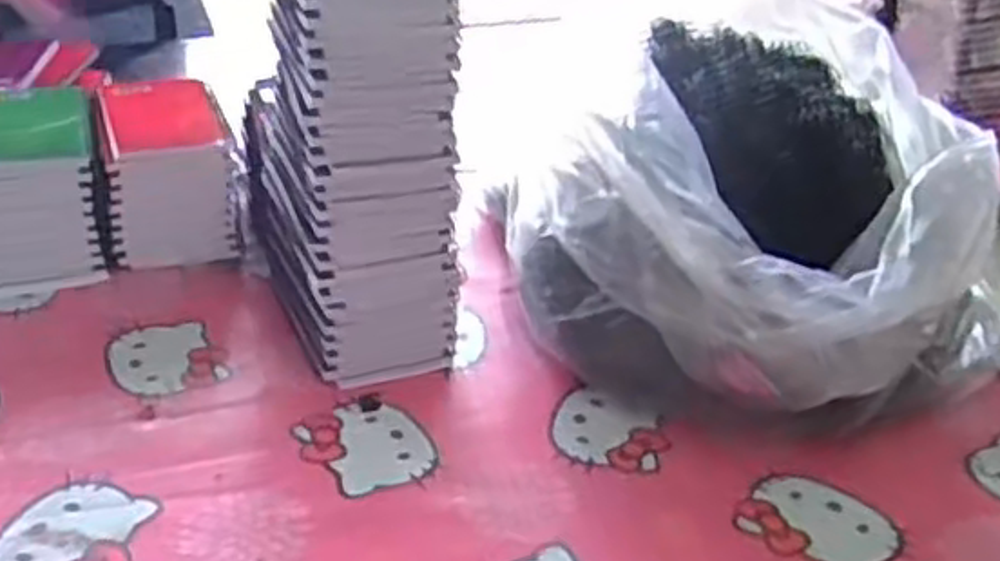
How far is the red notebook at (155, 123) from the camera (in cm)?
84.2
